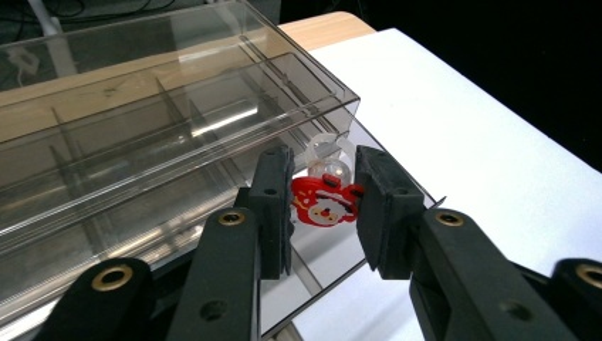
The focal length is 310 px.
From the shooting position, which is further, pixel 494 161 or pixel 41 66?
pixel 494 161

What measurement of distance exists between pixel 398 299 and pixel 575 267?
0.567ft

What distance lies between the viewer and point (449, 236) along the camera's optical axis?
0.219 feet

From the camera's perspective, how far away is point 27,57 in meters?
0.176

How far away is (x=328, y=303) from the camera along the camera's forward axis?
8.32 inches

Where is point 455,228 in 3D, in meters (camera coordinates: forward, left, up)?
(0.070, -0.035, -0.013)

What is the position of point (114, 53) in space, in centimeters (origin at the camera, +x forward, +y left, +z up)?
(20.0, 12.2, 7.7)

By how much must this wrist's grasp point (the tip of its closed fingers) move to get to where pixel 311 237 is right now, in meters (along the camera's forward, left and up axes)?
(0.126, 0.002, -0.050)

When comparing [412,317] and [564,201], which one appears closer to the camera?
[412,317]

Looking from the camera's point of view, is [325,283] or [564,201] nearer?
[325,283]

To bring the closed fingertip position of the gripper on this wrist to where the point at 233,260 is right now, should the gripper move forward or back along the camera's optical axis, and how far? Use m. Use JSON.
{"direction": "back", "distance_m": 0.051}

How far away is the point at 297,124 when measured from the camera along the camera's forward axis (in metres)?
0.165

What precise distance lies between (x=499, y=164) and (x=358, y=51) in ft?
0.699

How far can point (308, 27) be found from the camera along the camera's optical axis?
17.82 inches

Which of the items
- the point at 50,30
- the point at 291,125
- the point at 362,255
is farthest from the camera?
the point at 50,30

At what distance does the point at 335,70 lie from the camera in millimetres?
368

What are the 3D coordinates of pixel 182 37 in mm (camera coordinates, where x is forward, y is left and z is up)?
(217, 84, 94)

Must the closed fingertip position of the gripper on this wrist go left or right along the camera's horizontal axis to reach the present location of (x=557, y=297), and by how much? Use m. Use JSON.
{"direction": "right", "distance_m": 0.042}

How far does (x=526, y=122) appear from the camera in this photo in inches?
14.14

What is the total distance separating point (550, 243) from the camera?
26.5 cm

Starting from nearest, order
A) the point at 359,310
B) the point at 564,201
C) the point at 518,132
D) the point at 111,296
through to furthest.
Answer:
the point at 111,296, the point at 359,310, the point at 564,201, the point at 518,132

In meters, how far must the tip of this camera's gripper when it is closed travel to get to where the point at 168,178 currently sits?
0.070

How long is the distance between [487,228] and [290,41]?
0.225 m

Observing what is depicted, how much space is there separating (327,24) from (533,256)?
39.2 cm

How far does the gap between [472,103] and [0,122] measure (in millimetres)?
425

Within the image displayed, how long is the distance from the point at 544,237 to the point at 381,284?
16.4cm

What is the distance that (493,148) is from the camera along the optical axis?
1.072 ft
